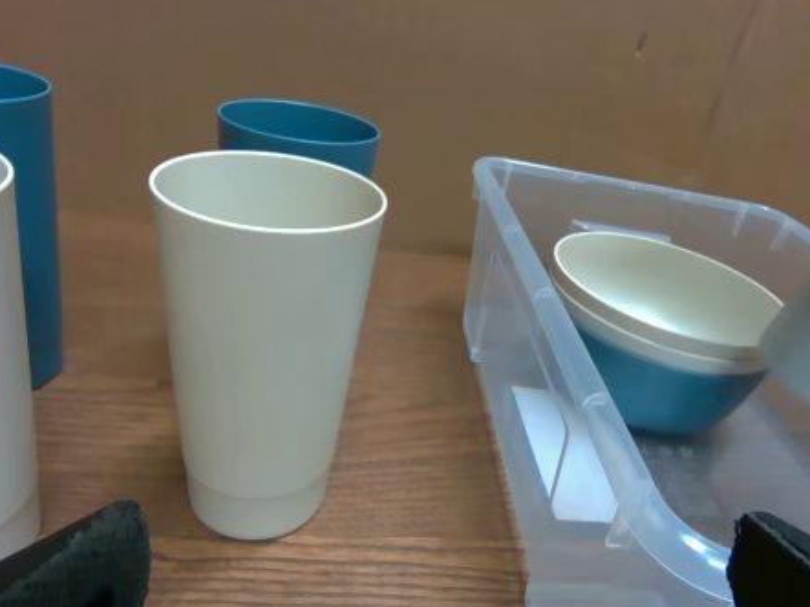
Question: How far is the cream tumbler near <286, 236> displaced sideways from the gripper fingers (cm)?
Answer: 5.2 centimetres left

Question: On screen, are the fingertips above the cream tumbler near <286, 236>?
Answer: no

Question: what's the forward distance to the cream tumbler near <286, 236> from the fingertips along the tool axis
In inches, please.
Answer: 4.7 inches

